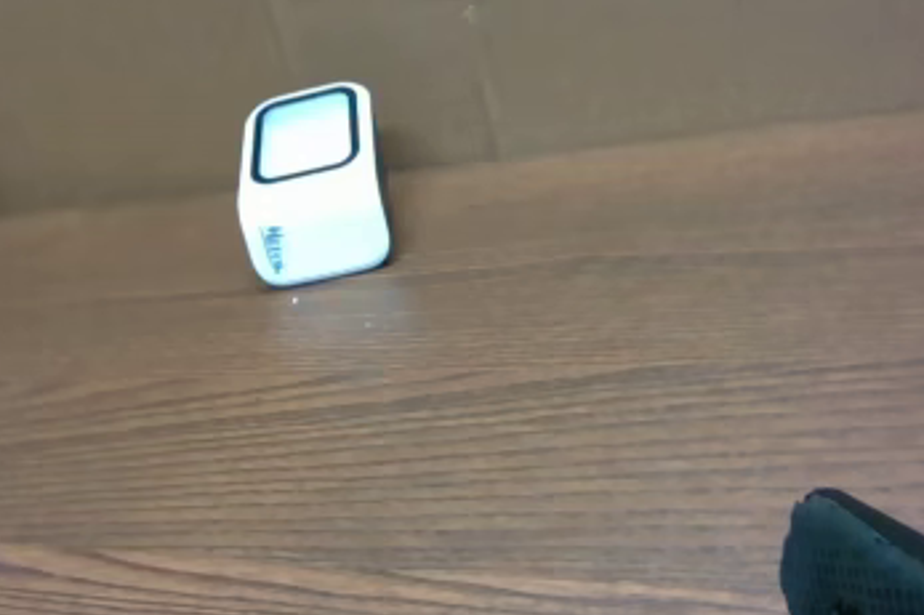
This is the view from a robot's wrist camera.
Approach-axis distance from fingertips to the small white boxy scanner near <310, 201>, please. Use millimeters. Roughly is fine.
413
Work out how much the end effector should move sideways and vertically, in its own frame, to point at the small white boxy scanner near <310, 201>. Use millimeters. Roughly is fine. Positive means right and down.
(-43, 143)
